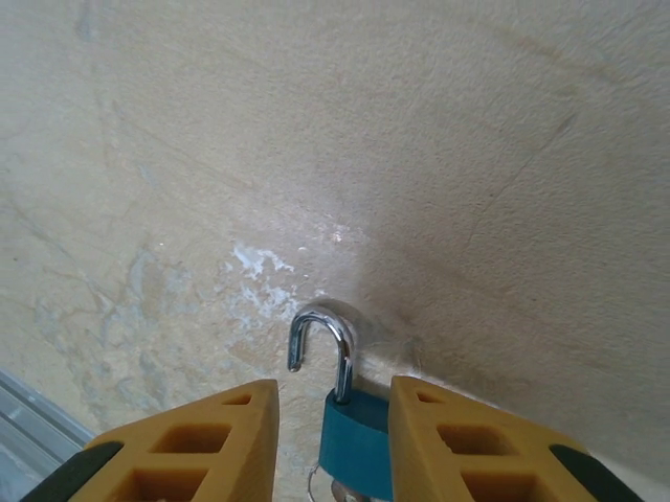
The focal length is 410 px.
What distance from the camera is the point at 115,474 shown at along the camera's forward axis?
0.057 m

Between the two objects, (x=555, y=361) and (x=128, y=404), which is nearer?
(x=555, y=361)

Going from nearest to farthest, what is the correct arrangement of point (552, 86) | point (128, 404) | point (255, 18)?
1. point (552, 86)
2. point (255, 18)
3. point (128, 404)

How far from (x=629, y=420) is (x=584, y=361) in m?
0.015

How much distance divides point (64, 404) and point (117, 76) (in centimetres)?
16.7

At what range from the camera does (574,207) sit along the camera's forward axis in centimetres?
7.7

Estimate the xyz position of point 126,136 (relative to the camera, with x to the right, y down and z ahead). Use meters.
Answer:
(-0.062, -0.034, 0.124)

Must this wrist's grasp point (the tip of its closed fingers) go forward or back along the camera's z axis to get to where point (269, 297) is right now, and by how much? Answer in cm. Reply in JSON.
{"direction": "forward", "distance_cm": 2.4}

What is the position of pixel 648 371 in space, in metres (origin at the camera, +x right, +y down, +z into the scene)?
(0.062, 0.024, 0.080)

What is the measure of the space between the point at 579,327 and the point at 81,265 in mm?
163

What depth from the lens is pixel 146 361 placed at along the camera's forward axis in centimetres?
15.7

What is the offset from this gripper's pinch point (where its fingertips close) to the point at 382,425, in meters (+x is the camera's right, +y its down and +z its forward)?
(0.012, 0.010, 0.009)

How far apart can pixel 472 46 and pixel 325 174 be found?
0.040 m

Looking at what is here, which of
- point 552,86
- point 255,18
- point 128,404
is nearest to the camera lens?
point 552,86

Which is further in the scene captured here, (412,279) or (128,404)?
(128,404)

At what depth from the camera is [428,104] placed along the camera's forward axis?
0.082 metres

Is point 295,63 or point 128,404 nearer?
point 295,63

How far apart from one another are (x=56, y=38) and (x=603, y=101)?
0.146 m

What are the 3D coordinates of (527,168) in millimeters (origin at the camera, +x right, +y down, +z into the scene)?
(37, -15, 78)

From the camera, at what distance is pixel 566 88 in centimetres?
7.1

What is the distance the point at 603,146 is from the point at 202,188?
0.313 feet

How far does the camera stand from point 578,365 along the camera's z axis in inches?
3.36

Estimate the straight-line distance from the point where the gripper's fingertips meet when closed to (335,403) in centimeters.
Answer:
1.8

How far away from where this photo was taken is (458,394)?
8.2cm

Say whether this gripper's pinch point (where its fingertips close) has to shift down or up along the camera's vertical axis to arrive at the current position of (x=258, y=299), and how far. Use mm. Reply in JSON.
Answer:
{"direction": "up", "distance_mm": 19}

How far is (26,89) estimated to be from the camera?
138mm

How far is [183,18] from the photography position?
10.1 centimetres
